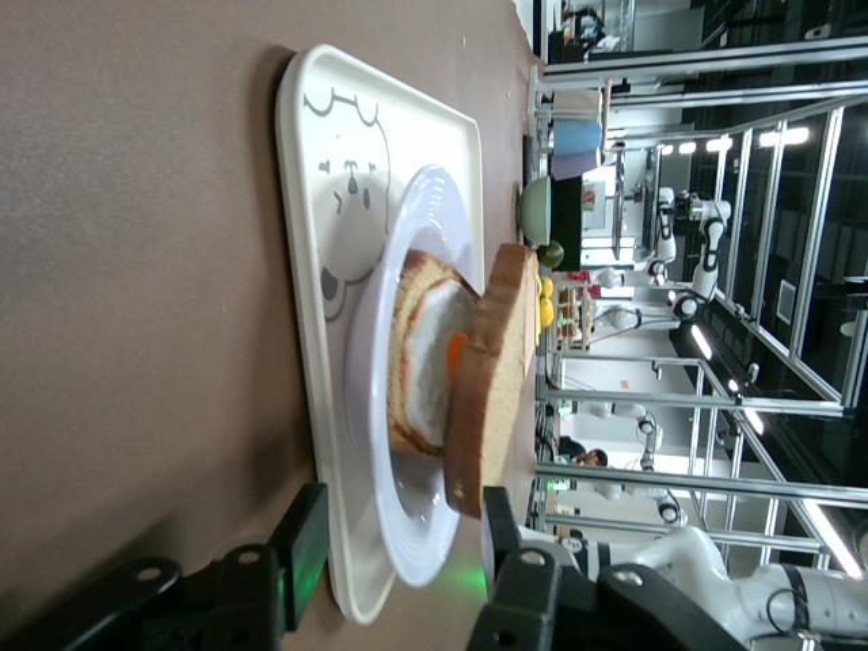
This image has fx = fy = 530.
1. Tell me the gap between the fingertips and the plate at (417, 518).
Estimated at 11.2 centimetres.
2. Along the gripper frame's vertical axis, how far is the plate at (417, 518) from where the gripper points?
You'd move 4.4 centimetres down.
